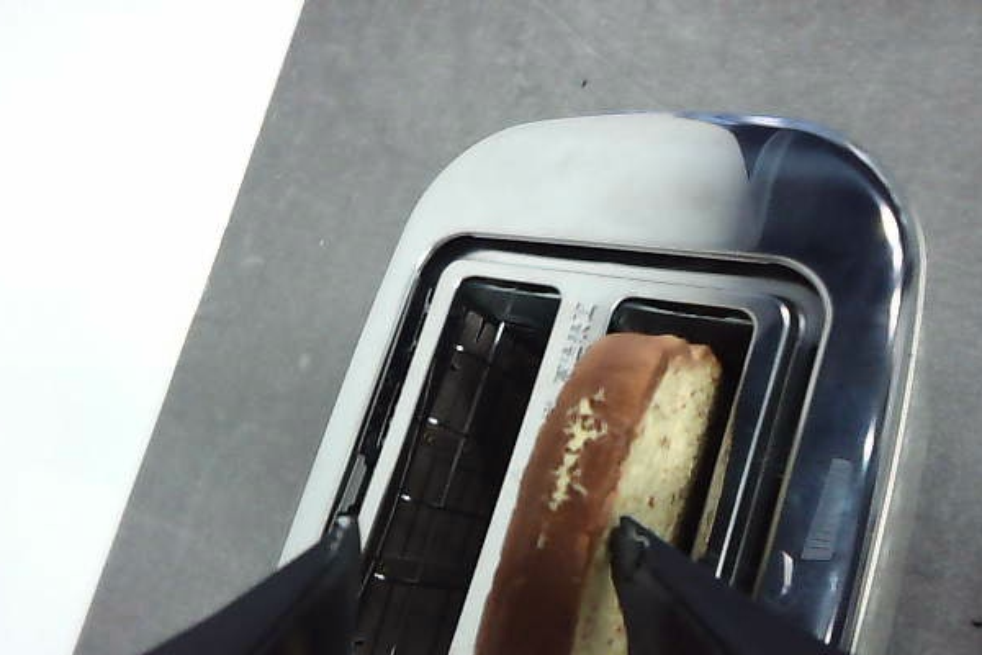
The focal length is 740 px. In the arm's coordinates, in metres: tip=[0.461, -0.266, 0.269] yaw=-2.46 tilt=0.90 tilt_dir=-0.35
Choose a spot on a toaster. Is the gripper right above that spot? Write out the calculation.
Toaster: pixel (804, 197)
Spot straight below the gripper: (561, 587)
Offset right in the picture ≈ 0.050 m
Offset up in the picture ≈ 0.093 m
Picture right, in the arm's axes = (cos(yaw), sin(yaw)) = (cos(-2.46), sin(-2.46)) = (-0.777, -0.630)
Picture up, in the arm's axes = (-sin(yaw), cos(yaw)) = (0.630, -0.777)
Move = offset right * picture right + offset up * picture up = 0.050 * (-0.777, -0.630) + 0.093 * (0.630, -0.777) = (0.020, -0.104) m
Goal = tip + move = (0.461, -0.266) + (0.020, -0.104) = (0.481, -0.370) m
Length of the move = sqrt(0.020^2 + (-0.104)^2) = 0.106 m
Lined up (within 0.02 m)? 0.106 >= 0.02, so no
